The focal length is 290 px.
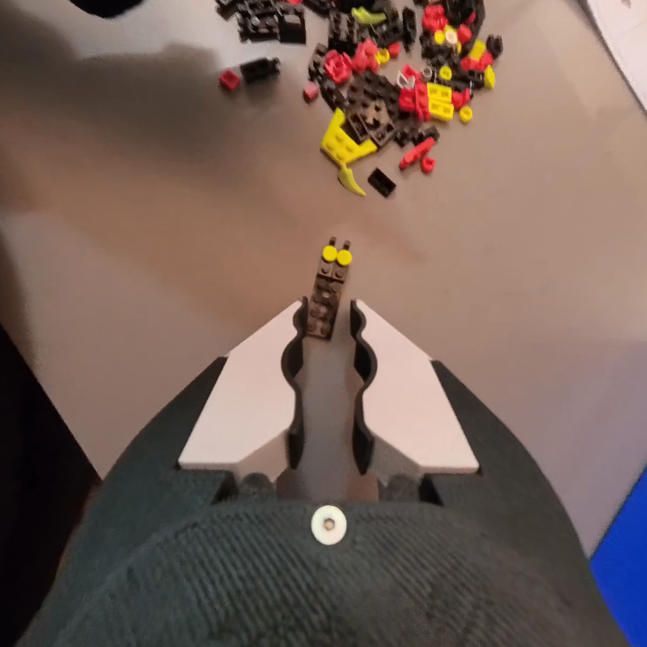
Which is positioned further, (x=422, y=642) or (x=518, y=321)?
(x=518, y=321)

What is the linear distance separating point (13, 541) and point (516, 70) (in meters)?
0.382

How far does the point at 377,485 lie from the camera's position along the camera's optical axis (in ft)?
0.513

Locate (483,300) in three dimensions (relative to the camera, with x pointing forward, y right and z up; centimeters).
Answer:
(17.4, 9.9, 1.4)

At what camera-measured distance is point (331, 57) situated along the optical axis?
16.7 cm

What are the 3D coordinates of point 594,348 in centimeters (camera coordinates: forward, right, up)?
(18.3, 17.8, -1.7)

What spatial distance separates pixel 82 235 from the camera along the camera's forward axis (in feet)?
0.477

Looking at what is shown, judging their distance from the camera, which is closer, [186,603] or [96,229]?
[186,603]

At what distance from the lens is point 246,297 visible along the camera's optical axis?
6.09 inches

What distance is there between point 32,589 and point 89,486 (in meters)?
0.050

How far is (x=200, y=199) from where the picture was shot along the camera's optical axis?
0.155 m

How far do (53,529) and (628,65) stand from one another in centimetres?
46.1

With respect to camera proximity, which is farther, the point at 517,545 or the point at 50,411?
the point at 50,411

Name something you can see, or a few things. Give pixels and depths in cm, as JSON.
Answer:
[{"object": "small assembly", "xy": [327, 299], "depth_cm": 15.8}]

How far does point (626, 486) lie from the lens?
0.583 ft

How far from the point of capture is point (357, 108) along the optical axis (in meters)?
0.170

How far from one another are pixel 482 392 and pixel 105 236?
223mm

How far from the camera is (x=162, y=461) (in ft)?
0.211
